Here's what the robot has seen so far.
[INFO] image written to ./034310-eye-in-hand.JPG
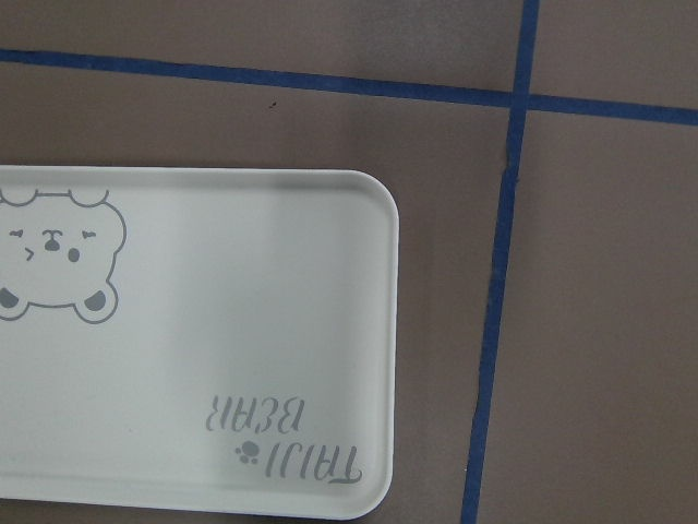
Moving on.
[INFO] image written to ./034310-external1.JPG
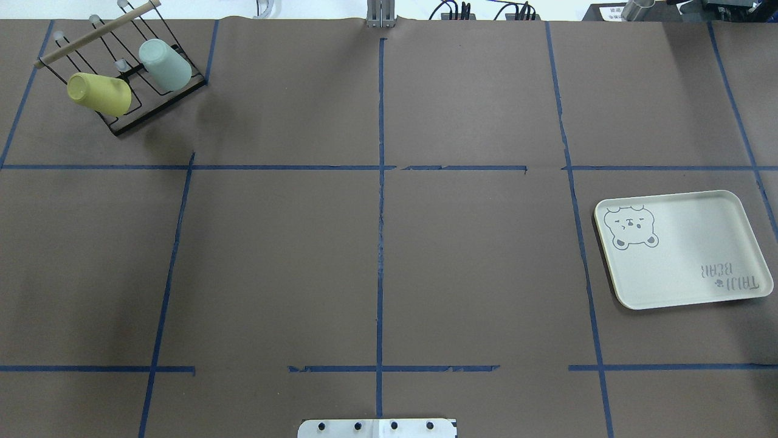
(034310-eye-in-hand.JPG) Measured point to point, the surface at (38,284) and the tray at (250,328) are 5.8 inches apart.
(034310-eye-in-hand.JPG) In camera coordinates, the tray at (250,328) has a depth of 13.1 inches.
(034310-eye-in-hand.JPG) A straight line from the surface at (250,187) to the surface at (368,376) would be 5.7 inches long.
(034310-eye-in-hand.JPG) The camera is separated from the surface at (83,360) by 13.4 inches.
